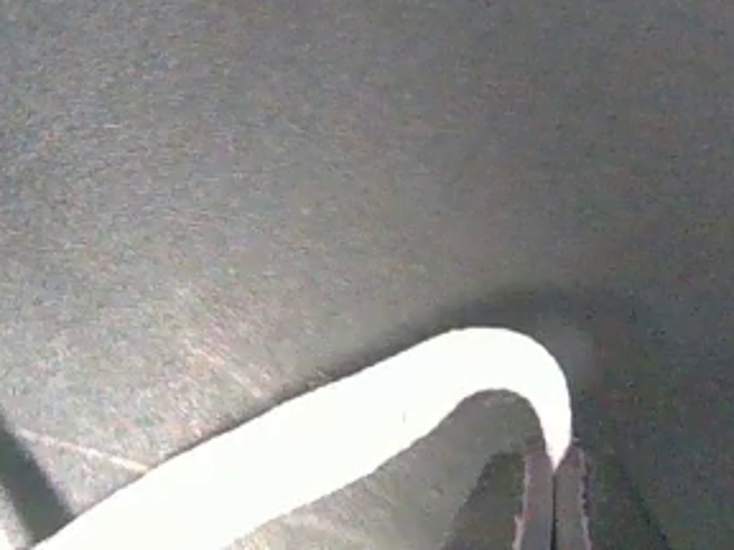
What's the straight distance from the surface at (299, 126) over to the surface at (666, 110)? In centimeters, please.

I get 3.7 cm.

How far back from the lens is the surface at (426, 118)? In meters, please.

The surface at (426, 118) sits about 0.101 m away.

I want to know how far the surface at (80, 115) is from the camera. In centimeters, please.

Around 10.9 cm.

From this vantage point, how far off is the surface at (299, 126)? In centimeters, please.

About 10.4 cm.

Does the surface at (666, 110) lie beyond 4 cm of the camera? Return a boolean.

true

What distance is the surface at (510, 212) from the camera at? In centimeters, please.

Estimated at 10.1 cm.

